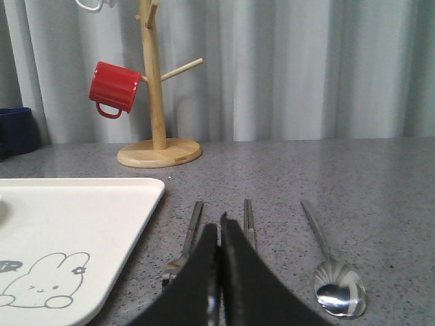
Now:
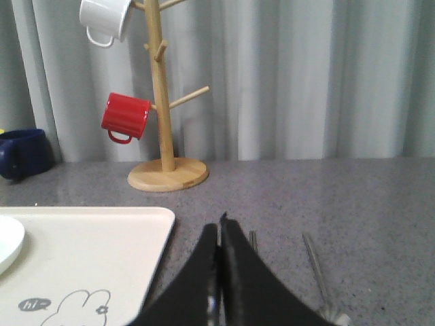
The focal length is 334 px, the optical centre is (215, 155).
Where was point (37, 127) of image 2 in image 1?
[24, 106]
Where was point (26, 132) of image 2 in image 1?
[12, 110]
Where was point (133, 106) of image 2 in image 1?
[122, 76]
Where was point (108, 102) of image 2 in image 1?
[95, 71]
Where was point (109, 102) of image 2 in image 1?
[97, 71]
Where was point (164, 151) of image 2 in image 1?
[156, 127]
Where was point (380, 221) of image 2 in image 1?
[383, 190]
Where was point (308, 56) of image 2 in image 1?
[306, 30]
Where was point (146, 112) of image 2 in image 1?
[136, 83]
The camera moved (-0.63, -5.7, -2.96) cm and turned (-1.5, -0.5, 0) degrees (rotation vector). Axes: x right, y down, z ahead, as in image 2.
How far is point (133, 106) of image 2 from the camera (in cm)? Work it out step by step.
Match in image 1: (122, 76)
Lens distortion: small
Corrected for the turn = (122, 76) rotated by (1.5, 0.5, 0) degrees = (125, 67)
Disparity in y = 67 − 106 = -39 px
Pixels from centre = 67 − 155 = -88 px
Depth = (focal length × move down − pixels from centre × move ahead) / disparity = (334 × (-5.7) − (-88) × (-2.96)) / (-39) = (-1903.8 − 260.48) / (-39) = -2164.28 / (-39) = 55.5 cm
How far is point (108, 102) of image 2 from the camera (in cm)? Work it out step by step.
Match in image 1: (95, 71)
Lens distortion: small
Corrected for the turn = (95, 71) rotated by (1.5, 0.5, 0) degrees = (97, 62)
Disparity in y = 62 − 102 = -40 px
Pixels from centre = 62 − 155 = -93 px
Depth = (focal length × move down − pixels from centre × move ahead) / disparity = (334 × (-5.7) − (-93) × (-2.96)) / (-40) = (-1903.8 − 275.28) / (-40) = -2179.08 / (-40) = 54.5 cm
